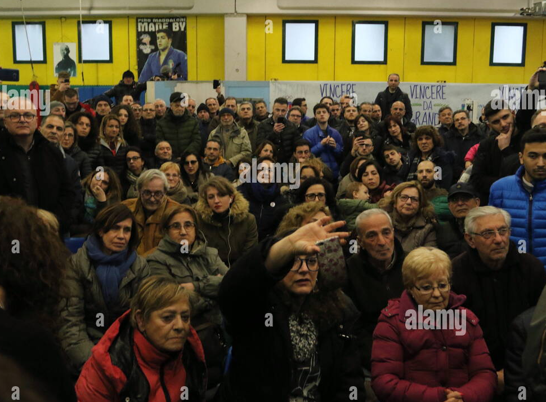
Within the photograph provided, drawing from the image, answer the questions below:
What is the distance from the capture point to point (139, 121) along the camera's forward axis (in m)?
7.45

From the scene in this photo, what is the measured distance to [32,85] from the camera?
7.83 m

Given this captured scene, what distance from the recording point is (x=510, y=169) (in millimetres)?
3844

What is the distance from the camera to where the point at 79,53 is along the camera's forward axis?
1426cm

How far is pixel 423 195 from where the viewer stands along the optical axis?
3.63 metres

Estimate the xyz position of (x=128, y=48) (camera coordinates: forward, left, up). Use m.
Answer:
(14.03, 3.79, 3.99)

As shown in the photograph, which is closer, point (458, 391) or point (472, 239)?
point (458, 391)

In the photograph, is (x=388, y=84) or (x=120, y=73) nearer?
(x=388, y=84)

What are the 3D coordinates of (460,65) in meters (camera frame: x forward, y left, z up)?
(14.06, -4.91, 3.56)

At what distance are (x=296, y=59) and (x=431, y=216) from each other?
1108 cm

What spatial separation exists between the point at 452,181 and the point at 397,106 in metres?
2.27

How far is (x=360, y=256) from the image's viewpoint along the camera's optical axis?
9.84 feet

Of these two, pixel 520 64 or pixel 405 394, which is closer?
pixel 405 394

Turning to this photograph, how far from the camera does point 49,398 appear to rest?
1105mm

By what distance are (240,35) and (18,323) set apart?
13.3 m

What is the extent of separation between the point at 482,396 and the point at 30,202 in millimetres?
3048

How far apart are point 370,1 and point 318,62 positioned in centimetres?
195

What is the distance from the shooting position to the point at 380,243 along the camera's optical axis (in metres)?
2.92

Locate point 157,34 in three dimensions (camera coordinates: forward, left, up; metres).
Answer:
(13.90, 3.00, 4.32)

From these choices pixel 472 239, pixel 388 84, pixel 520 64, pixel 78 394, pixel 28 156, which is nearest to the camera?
pixel 78 394

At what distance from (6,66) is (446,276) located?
14.7 meters

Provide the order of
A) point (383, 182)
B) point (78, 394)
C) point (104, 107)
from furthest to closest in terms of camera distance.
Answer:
point (104, 107) → point (383, 182) → point (78, 394)

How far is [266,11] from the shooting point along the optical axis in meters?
13.5
